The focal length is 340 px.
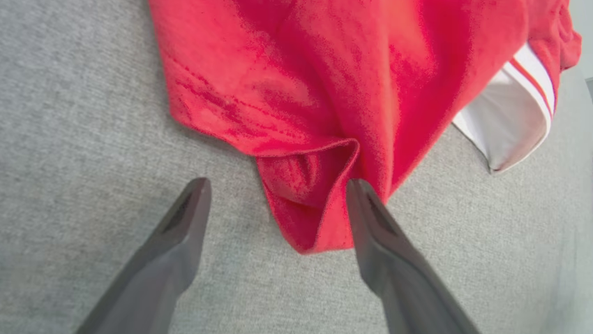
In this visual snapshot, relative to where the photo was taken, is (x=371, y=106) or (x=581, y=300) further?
(x=581, y=300)

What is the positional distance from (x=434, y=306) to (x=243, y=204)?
0.076 meters

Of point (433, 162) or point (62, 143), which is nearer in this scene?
point (62, 143)

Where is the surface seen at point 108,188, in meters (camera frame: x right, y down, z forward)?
(-0.055, 0.006, 0.097)

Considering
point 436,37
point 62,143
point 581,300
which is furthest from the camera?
point 581,300

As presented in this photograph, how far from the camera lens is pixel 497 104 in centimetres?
20.4

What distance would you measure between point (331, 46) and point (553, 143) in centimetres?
32.8

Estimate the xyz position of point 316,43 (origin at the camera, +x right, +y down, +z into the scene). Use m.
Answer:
(0.007, -0.041, 0.115)

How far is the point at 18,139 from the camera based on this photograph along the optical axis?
0.274 ft

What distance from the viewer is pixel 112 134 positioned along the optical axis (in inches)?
3.86

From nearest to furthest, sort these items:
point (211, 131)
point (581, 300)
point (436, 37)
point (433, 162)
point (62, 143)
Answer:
point (62, 143) → point (211, 131) → point (436, 37) → point (433, 162) → point (581, 300)

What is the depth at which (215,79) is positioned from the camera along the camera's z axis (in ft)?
0.365

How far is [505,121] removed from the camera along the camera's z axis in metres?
0.211

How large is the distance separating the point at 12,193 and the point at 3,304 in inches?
1.11

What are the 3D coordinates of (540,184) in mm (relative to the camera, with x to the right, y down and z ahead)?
(210, 15, 306)

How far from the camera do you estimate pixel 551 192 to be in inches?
12.76

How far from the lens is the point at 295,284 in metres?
0.139

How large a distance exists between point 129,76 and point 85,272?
0.059 m

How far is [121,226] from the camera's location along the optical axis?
9.9cm

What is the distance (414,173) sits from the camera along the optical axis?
0.188m

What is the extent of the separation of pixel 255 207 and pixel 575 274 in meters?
0.396

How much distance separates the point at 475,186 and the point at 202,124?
0.622 ft

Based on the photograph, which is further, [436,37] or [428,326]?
[436,37]
